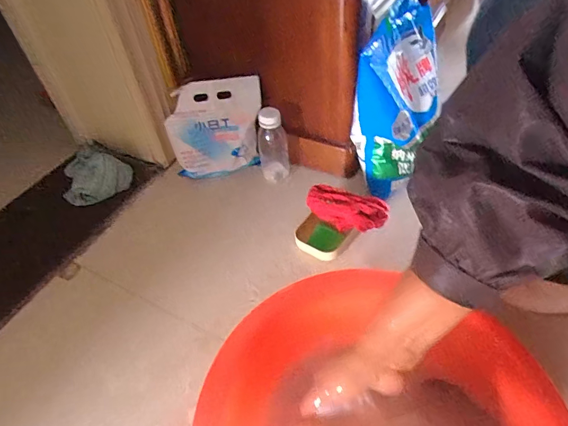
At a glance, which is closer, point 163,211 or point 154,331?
point 154,331

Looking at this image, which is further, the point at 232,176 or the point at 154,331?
the point at 232,176

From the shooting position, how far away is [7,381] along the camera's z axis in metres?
0.574

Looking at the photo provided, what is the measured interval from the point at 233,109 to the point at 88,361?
0.507 m

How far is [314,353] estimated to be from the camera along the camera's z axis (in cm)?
50.8

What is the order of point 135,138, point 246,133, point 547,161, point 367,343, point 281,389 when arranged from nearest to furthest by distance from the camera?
point 547,161
point 367,343
point 281,389
point 246,133
point 135,138

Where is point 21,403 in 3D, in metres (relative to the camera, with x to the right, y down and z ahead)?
(-0.364, 0.265, 0.554)

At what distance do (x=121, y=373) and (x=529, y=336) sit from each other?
0.598 meters

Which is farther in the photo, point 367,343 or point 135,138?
point 135,138

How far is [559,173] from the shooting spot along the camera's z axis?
28.9 cm

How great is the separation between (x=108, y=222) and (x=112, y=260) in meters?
0.091

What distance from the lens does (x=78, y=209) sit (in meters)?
0.828

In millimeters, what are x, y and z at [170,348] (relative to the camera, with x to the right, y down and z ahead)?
(-171, 204, 601)

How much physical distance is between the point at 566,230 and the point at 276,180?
21.98 inches

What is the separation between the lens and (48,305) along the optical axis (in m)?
0.675

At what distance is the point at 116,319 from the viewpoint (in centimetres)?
64.0

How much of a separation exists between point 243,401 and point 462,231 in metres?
0.315

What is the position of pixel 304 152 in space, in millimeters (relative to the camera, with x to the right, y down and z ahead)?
(40, -119, 785)

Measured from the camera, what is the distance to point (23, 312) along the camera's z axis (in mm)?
671

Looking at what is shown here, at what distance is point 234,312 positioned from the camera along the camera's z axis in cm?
63.9

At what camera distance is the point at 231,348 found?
47.3 cm

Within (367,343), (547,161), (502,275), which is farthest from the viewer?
(367,343)

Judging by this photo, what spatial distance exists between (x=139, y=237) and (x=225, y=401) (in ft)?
1.364
